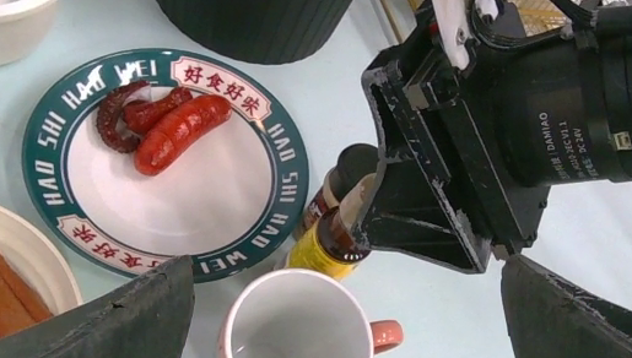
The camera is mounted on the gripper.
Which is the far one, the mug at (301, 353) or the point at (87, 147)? The point at (87, 147).
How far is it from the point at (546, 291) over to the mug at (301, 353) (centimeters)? About 25.6 cm.
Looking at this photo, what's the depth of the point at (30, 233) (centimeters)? About 33.4 cm.
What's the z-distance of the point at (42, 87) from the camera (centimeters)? About 41.4 cm.
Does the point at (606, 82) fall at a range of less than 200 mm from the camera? Yes.
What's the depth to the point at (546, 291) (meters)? About 0.110 m.
